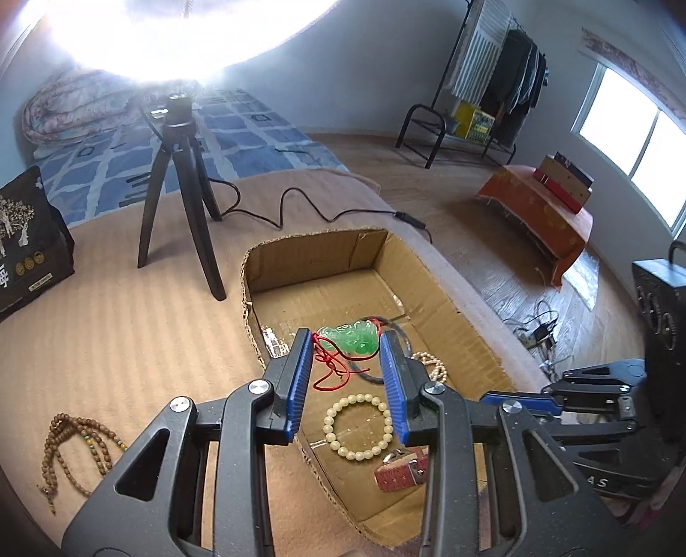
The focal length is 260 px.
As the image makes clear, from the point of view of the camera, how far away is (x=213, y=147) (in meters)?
0.51

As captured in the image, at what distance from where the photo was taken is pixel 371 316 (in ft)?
0.89

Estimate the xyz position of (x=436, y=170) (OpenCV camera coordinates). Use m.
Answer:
(0.623, -0.679, 1.627)

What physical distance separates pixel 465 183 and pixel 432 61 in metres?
1.05

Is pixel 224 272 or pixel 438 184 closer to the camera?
pixel 224 272

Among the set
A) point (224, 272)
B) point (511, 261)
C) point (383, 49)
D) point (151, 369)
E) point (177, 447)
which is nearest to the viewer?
point (177, 447)

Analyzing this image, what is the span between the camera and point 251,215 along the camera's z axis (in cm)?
34.4

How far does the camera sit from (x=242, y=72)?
1.03m

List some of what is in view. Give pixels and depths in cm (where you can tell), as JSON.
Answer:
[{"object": "brown wooden bead necklace", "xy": [63, 431]}, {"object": "open cardboard box", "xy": [314, 256], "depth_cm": 27.2}, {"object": "black tripod", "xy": [190, 183], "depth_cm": 20.1}, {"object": "black bag", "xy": [25, 240]}, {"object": "green jade pendant", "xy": [352, 336], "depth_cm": 11.8}]

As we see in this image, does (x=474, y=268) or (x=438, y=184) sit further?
(x=438, y=184)

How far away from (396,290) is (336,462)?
0.20 m

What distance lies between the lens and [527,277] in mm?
1047

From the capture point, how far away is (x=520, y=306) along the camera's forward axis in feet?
2.90

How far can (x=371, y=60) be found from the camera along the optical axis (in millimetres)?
1327

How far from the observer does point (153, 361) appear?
187mm

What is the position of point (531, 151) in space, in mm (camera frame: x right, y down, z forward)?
(1978, -1261, 2072)

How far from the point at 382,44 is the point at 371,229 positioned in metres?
1.76

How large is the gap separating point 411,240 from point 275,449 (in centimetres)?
35.5
